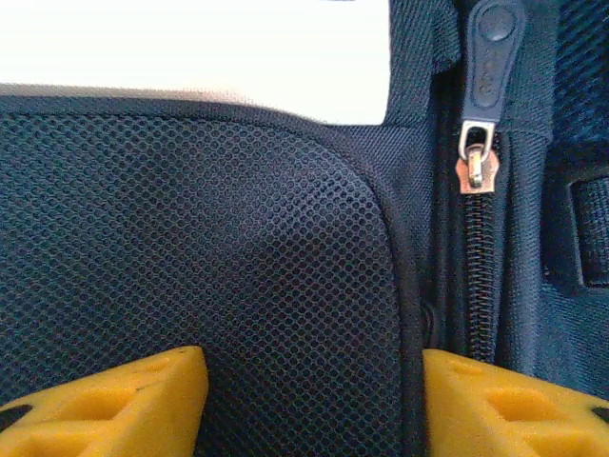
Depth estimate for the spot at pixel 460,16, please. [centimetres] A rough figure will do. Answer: The spot at pixel 460,16 is at a depth of 9 cm.
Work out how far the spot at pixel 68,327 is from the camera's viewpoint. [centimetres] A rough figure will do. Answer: The spot at pixel 68,327 is at a depth of 9 cm.
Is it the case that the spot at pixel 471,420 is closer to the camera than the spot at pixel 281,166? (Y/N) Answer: Y
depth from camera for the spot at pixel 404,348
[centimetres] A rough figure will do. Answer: The estimated depth of the spot at pixel 404,348 from the camera is 9 cm.
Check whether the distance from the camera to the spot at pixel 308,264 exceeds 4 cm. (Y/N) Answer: Y
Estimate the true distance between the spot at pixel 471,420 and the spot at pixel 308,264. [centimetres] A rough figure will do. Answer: The direct distance between the spot at pixel 471,420 and the spot at pixel 308,264 works out to 5 cm.
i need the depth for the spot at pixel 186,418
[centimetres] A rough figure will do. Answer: From the lens, the spot at pixel 186,418 is about 8 cm away.
